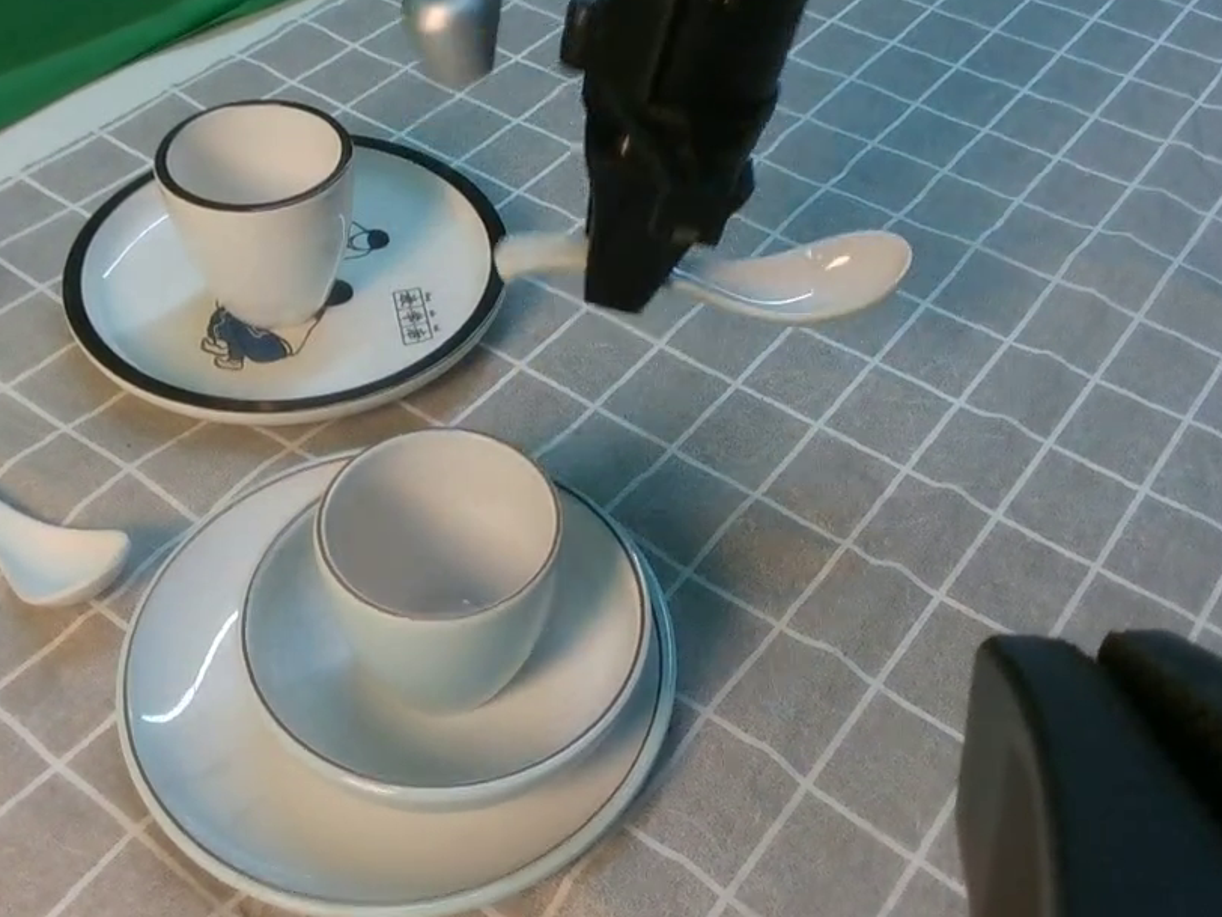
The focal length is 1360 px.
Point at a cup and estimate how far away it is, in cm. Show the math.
Position in the image: (435, 527)
Opposite edges: (437, 429), (437, 711)
Apparent size = 711 − 429 = 282 px
Physical size ≈ 8.8 cm
Distance = focal length × physical size ÷ apparent size = 1360 × 8.8 ÷ 282 = 42.4 cm
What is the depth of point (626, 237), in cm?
44.8
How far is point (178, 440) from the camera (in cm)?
54.1
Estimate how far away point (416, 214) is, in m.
0.636
